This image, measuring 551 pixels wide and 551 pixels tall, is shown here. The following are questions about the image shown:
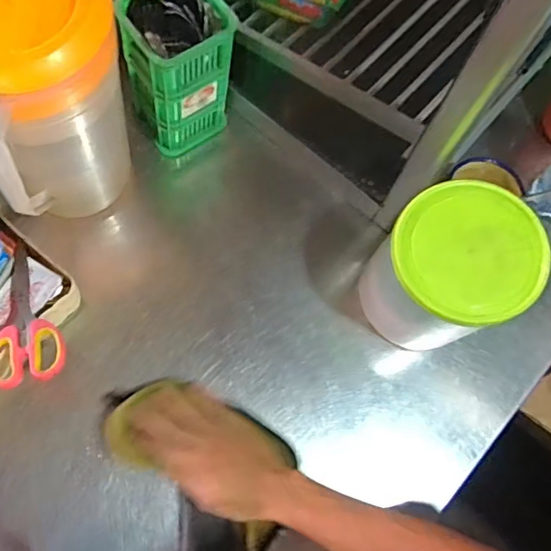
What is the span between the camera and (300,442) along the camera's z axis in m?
0.595

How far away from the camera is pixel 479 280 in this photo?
52.6 cm

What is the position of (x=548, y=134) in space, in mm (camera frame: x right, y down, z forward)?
(353, -183, 779)

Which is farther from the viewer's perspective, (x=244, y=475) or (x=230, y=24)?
(x=230, y=24)

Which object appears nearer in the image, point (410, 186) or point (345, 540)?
point (345, 540)

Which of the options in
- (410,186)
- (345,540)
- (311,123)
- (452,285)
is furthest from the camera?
(311,123)

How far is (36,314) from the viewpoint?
21.25 inches

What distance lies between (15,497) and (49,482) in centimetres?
3.7

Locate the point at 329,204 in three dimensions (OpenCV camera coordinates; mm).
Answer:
(63, -86, 691)

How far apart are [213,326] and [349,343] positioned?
0.160m

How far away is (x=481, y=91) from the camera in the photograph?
471mm

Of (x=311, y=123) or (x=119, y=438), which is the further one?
(x=311, y=123)

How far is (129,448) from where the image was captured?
1.725 feet

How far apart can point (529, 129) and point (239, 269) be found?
1.548 feet

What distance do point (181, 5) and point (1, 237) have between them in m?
0.323

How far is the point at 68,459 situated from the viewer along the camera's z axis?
0.537 metres

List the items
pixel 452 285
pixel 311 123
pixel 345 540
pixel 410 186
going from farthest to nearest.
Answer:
pixel 311 123, pixel 410 186, pixel 452 285, pixel 345 540

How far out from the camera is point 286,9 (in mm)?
654

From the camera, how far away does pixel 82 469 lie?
0.538 m

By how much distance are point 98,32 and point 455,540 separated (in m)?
0.508

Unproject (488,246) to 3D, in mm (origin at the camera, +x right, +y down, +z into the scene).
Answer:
(192, -24, 529)

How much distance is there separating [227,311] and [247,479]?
196 millimetres

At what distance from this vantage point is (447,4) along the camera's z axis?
2.126ft
